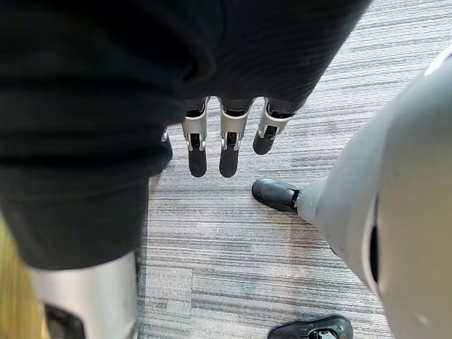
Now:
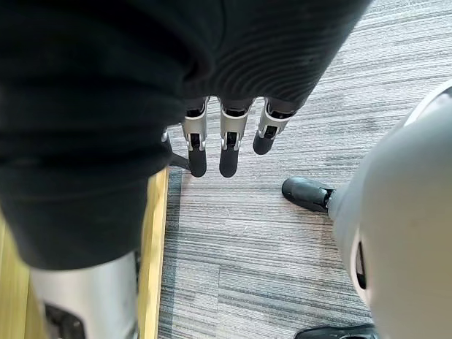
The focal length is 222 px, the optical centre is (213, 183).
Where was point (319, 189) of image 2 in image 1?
[287, 190]
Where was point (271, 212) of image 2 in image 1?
[242, 213]
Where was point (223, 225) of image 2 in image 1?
[195, 228]
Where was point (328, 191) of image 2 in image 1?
[295, 191]
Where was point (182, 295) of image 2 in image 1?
[154, 303]
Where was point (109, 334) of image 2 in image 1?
on the gripper
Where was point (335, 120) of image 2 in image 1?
[299, 123]
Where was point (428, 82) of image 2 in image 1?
[382, 88]
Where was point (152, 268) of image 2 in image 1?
hidden
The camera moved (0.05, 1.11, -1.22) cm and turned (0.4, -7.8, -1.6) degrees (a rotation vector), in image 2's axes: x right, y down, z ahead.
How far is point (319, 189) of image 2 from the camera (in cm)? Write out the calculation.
Match in image 1: (287, 190)
Lens distortion: small
Without the rotation = (287, 190) rotated by (-0.4, 7.8, 1.6) degrees = (322, 195)
Disparity in y = 195 - 189 = 6 px, too small to triangulate
Depth by eye: about 49.7 cm
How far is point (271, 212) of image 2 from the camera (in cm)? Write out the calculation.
Match in image 1: (242, 213)
Lens distortion: small
Without the rotation = (242, 213) rotated by (-0.4, 7.8, 1.6) degrees = (273, 217)
Disparity in y = 217 - 212 = 5 px, too small to triangulate
Depth by eye: about 56.2 cm
